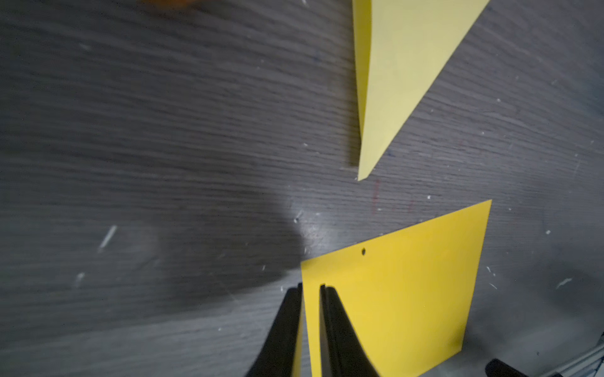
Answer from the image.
[request] Tell me how far into the scene the point at (x=95, y=193) sits, measured from the camera. A rough figure will do.
[reply] ~3 inches.
[request] Tell me how far into the scene the point at (x=257, y=341) sits, measured from the camera. A rough figure will do.
[reply] ~4 inches.
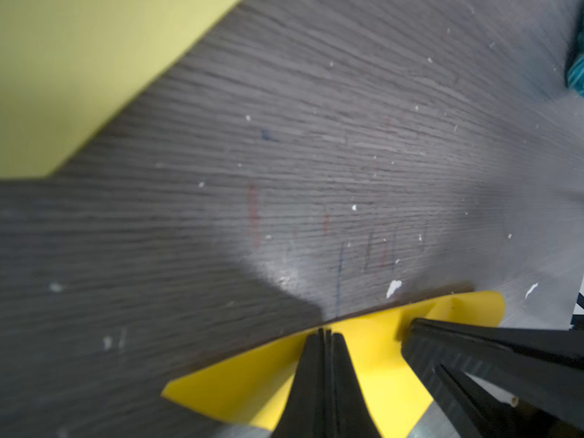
[request] Tell me how far into the scene the point at (x=345, y=335) sits, measured from the camera. A rough figure will do.
[reply] ~4 inches.
[request] Tell me how far into the scene the point at (x=560, y=412) sits, measured from the camera. A rough figure will do.
[reply] ~3 inches.
